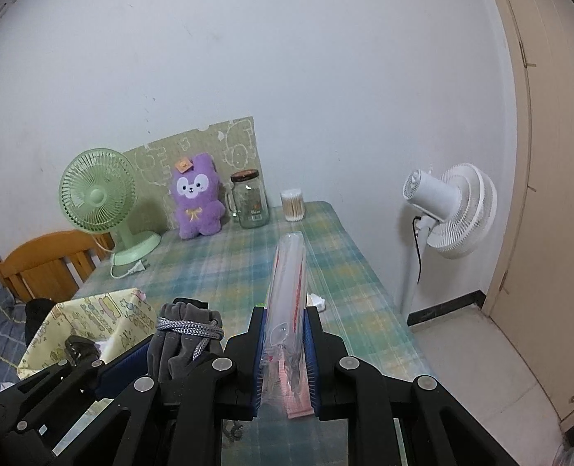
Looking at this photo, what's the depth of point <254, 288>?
42.7 cm
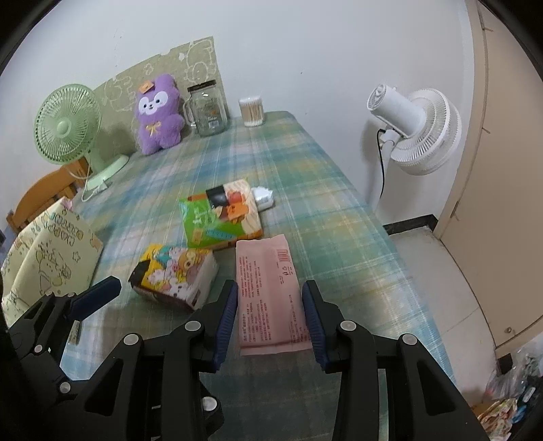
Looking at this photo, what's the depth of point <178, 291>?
14.2 cm
